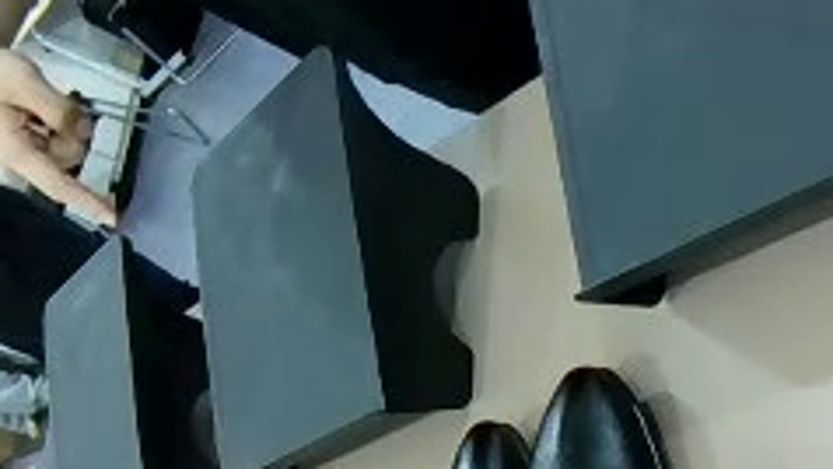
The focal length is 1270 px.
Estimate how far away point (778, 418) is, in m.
0.569
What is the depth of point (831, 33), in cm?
49.5
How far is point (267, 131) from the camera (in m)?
0.834
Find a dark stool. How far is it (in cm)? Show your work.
Position in the image: (327, 218)
Edge pixels: (320, 53), (360, 440)
Span in the image = sqrt((360 - 320)**2 + (440 - 53)**2) = 389 px
Actual span ~ 24.8 cm
Distance from the camera = focal length * actual span / span in the image = 1270 * 24.8 / 389 = 81.0 cm
